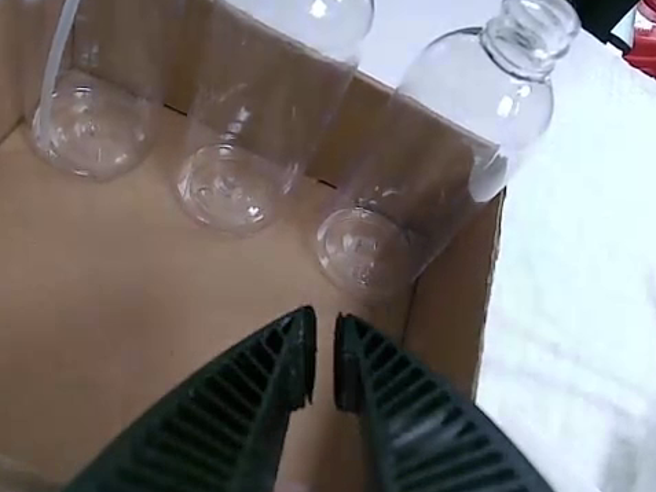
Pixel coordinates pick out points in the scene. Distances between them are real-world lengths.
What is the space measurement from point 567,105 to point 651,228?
0.094 metres

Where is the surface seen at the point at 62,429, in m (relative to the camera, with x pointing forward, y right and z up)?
(0.180, -0.076, -0.053)

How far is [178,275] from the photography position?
220 millimetres

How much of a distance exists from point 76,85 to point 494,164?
0.139 metres

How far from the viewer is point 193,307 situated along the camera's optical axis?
0.215 m

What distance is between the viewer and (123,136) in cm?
23.0

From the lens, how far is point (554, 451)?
0.229 metres

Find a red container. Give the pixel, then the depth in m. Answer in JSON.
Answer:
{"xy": [653, 47], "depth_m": 1.771}

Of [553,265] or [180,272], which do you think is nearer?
[180,272]

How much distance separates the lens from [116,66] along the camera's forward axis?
8.14 inches

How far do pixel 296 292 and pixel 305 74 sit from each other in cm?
8.6

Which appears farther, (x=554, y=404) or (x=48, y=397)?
(x=554, y=404)

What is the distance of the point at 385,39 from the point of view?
1.169ft

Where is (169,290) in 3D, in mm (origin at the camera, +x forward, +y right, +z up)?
(215, -54, -15)

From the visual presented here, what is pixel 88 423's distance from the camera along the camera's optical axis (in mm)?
183

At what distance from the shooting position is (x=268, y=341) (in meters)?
0.131

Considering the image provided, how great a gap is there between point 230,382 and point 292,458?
0.284 ft

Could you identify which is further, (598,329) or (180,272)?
(598,329)
